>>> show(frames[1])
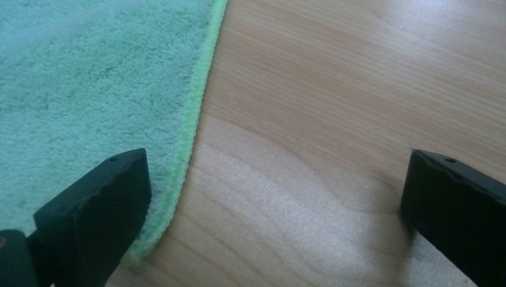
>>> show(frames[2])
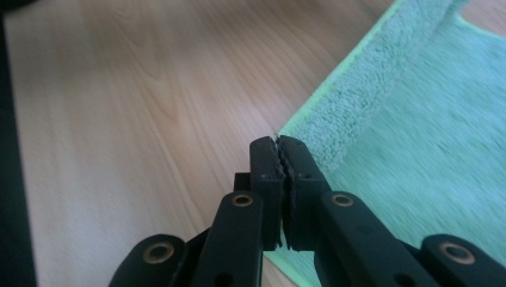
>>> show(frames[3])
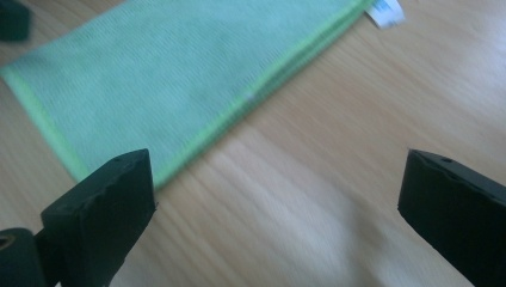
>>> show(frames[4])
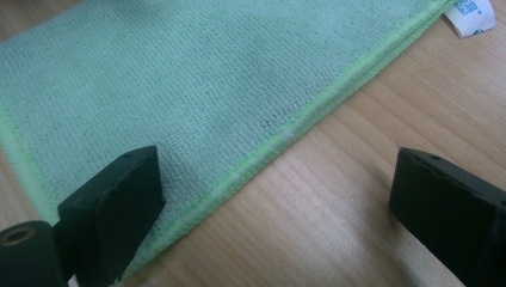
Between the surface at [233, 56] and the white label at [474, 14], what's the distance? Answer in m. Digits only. 0.124
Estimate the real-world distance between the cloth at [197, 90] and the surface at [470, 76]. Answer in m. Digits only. 0.128
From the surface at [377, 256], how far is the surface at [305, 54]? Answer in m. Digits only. 0.089
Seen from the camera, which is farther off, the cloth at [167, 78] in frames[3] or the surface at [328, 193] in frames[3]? cloth at [167, 78] in frames[3]
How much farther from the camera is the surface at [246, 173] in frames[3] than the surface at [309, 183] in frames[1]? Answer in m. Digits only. 0.025
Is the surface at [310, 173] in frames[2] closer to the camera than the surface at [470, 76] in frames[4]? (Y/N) Y.
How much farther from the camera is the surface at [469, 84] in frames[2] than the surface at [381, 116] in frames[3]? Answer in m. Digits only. 0.053
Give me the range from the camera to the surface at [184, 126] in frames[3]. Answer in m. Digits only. 0.132
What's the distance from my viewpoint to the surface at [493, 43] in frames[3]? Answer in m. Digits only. 0.159
